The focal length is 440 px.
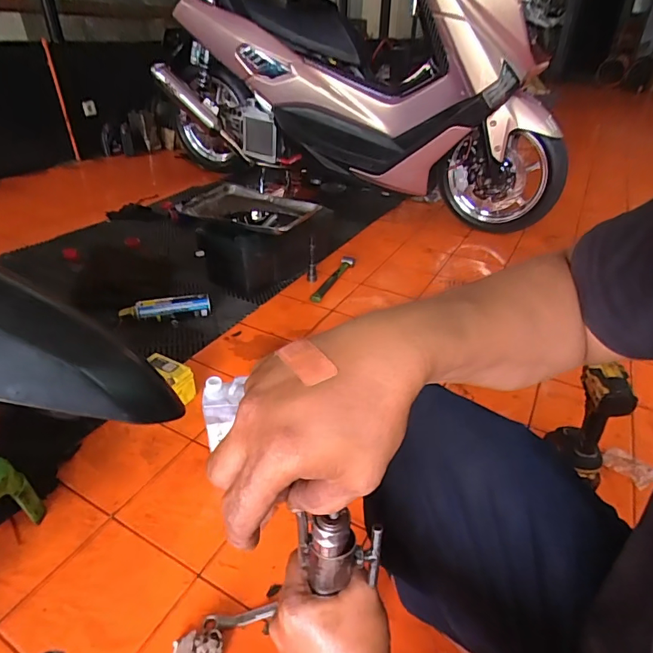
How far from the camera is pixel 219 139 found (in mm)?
2059

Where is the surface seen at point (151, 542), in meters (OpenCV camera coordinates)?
(-0.290, 0.357, 0.737)

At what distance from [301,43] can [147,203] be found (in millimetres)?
977

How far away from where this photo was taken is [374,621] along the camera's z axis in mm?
309

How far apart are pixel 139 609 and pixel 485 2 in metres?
1.975

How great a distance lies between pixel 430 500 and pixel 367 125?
1.703 metres

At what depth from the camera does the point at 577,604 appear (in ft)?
1.275

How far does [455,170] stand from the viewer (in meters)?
1.756

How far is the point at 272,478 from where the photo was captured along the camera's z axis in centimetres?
20.2

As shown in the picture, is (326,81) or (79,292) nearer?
(79,292)

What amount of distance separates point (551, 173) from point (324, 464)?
6.147 ft

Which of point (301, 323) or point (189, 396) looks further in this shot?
point (301, 323)

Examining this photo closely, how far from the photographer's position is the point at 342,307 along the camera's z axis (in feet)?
4.492

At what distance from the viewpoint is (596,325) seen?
30.3cm

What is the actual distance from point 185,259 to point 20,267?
1.734ft

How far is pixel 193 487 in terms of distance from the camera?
0.825 meters

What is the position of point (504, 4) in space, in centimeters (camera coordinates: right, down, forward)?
(64.1, -116.0, 160.2)

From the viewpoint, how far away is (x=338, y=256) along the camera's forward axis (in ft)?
5.432

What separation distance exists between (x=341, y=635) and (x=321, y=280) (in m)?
1.237

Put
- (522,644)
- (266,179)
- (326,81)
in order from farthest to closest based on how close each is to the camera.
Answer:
1. (266,179)
2. (326,81)
3. (522,644)

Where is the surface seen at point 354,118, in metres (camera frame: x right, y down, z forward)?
(0.115, -0.838, 1.792)

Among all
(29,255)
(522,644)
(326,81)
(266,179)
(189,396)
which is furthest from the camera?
(266,179)

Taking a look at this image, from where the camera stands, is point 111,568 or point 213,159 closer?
point 111,568
